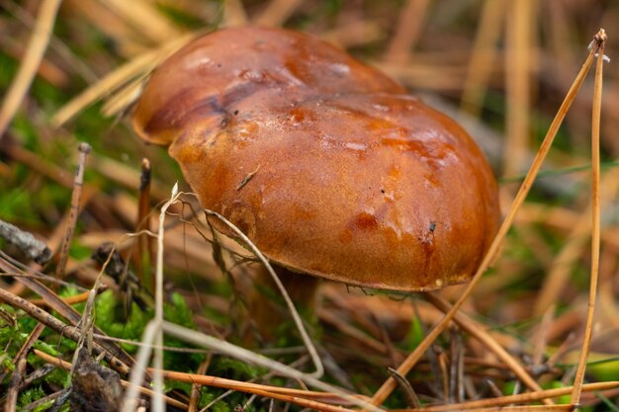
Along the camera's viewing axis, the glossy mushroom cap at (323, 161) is 14cm out.
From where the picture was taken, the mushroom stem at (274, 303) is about 17cm away.
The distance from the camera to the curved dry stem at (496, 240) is 15cm.
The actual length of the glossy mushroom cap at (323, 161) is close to 5cm.
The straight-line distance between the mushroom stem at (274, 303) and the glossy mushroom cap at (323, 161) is 4cm.
